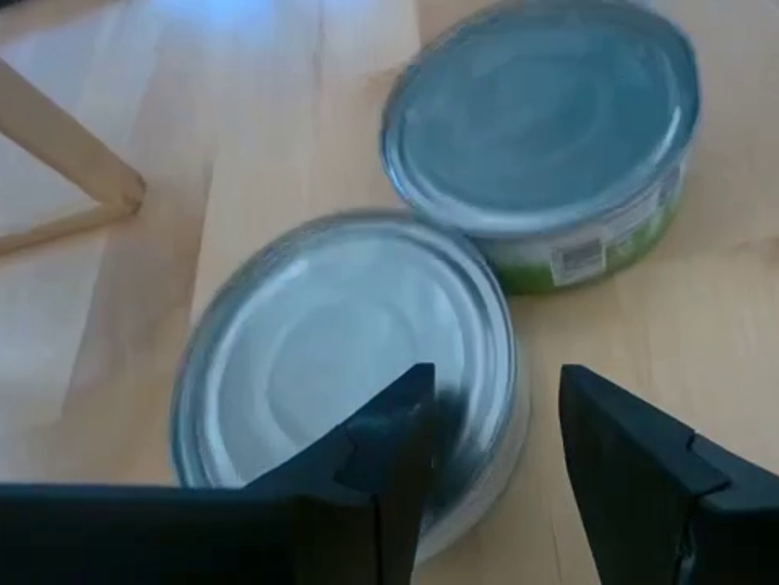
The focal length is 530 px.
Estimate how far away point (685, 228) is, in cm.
14.6
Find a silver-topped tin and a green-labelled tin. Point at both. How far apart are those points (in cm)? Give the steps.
Silver-topped tin: at (365, 298), depth: about 12.7 cm
Green-labelled tin: at (541, 121), depth: about 13.6 cm
Gap across the image: about 6.4 cm
Depth gap = 13.6 - 12.7 = 0.9 cm
Distance = sqrt(gap across the image^2 + depth gap^2) = sqrt(6.4^2 + 0.9^2) = 6.5 cm
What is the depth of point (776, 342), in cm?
12.6
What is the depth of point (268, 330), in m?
0.130
